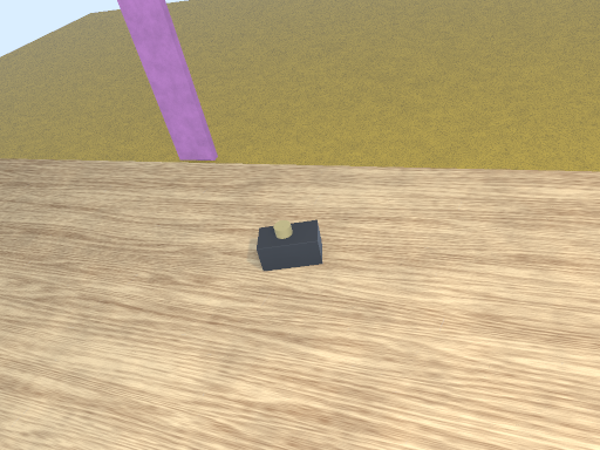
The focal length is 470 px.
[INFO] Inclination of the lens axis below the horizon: 37°
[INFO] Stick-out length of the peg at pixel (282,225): 13 mm
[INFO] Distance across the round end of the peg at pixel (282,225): 21 mm
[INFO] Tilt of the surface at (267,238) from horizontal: 1°
